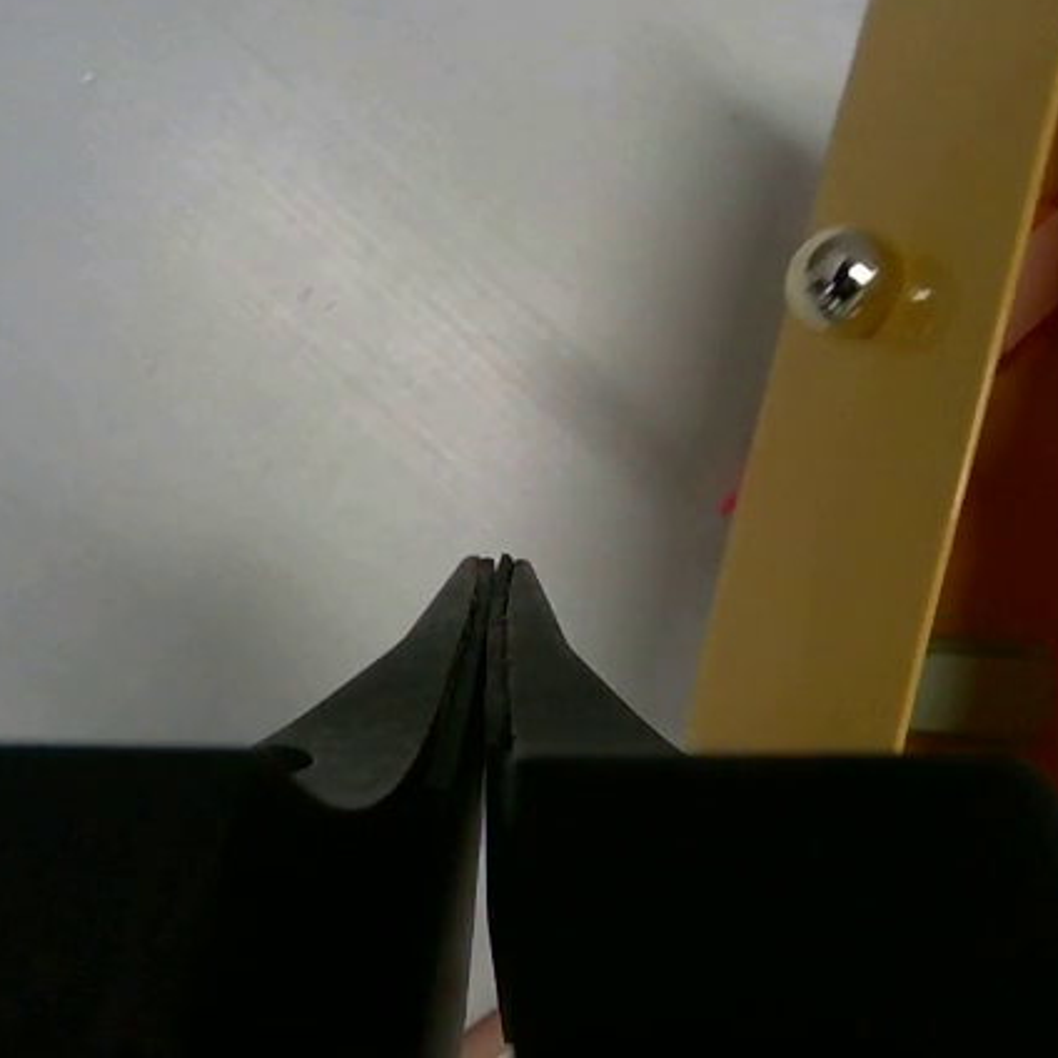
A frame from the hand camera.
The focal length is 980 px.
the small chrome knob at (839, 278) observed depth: 19.3 cm
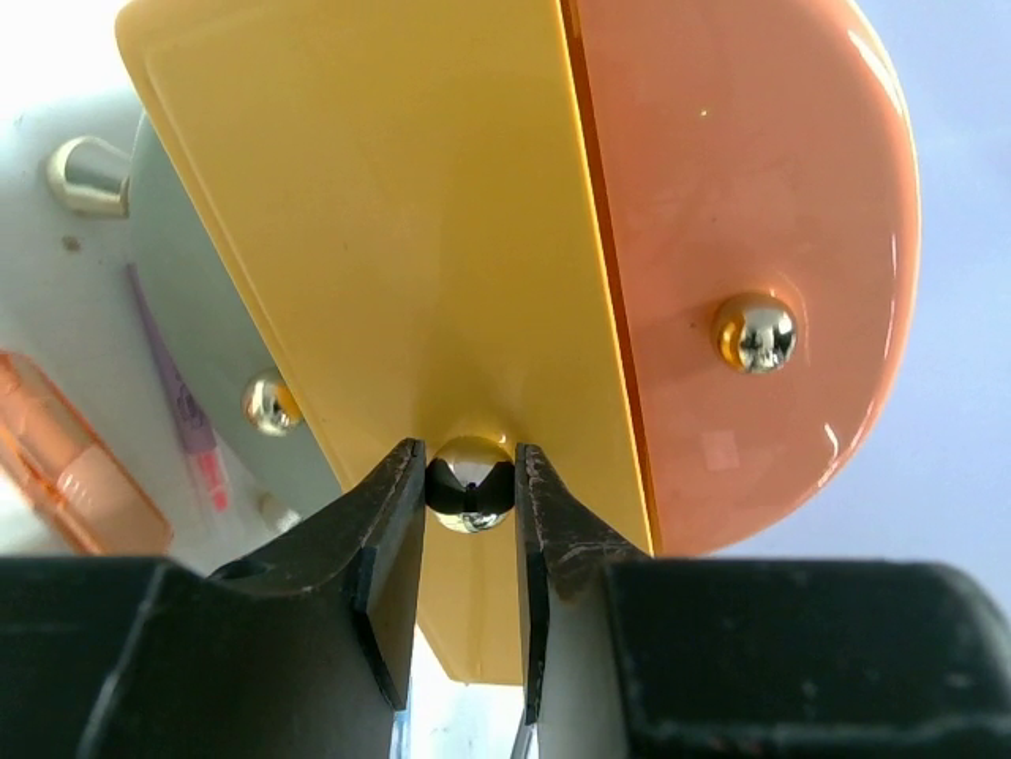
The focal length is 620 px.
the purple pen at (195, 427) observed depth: 24.2 cm
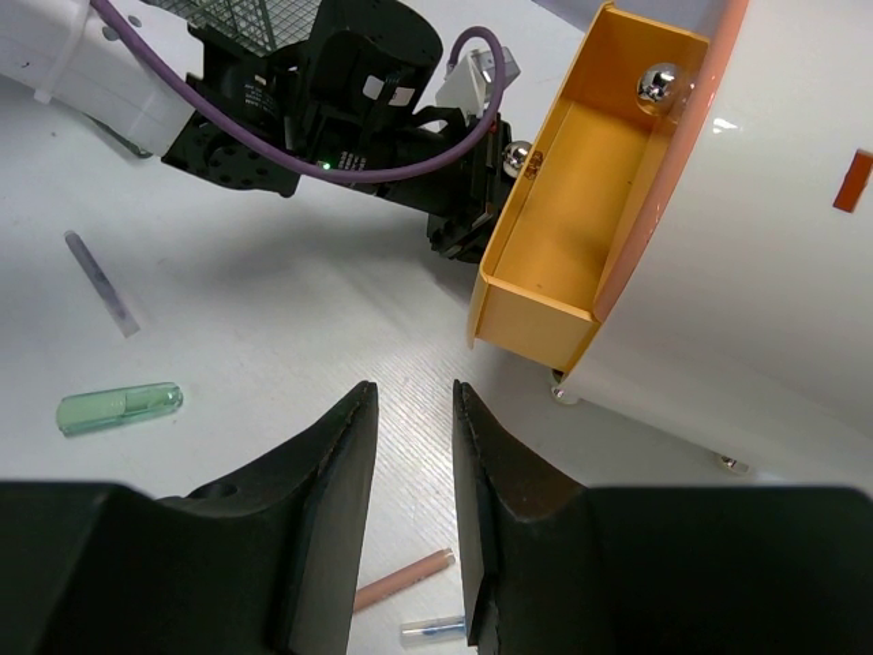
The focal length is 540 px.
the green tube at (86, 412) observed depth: 38.3 cm
